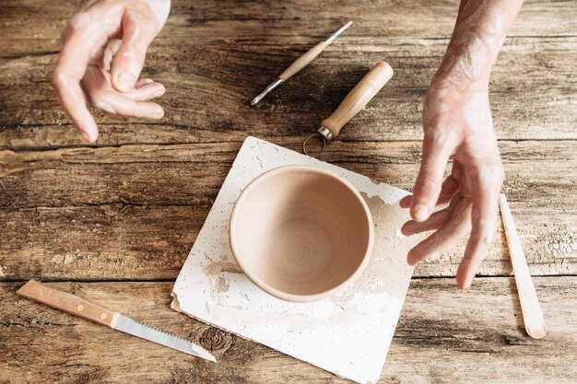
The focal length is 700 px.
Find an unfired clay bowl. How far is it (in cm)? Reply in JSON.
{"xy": [301, 232], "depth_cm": 69.5}
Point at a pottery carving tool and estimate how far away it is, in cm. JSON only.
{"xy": [107, 319], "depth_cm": 66.4}
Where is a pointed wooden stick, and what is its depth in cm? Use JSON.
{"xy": [523, 276], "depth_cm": 68.8}
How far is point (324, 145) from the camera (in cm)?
73.6
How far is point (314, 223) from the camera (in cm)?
69.4
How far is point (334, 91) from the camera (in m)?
0.76
